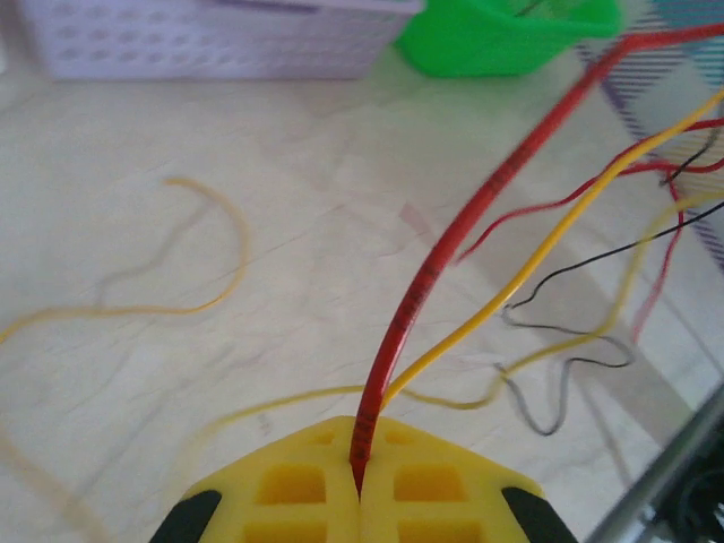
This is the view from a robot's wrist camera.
Which of the spot at pixel 46,147 and the spot at pixel 337,464 is at the greater distance from the camera? The spot at pixel 46,147
The spot at pixel 455,269 from the spot at pixel 470,78, distance? Round it. 0.24 metres
how about the spot at pixel 246,442, is it farther than 0.4 metres from the camera No
